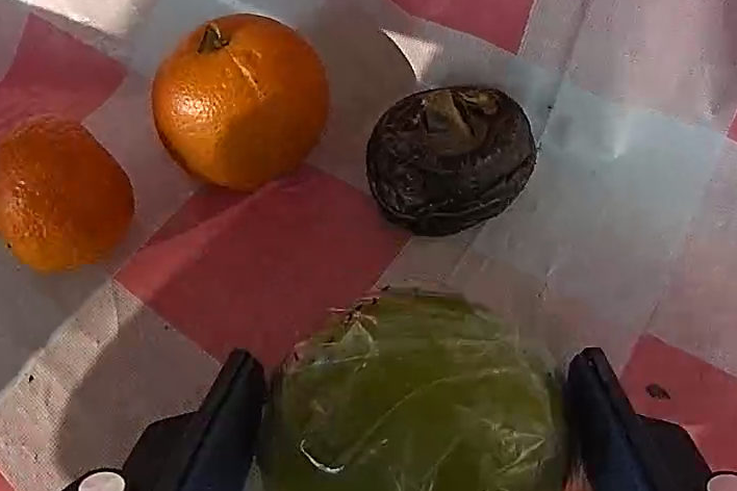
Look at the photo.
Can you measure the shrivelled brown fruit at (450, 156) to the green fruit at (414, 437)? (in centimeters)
7.1
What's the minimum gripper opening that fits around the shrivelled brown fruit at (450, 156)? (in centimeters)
3.9
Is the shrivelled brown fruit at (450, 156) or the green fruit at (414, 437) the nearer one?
green fruit
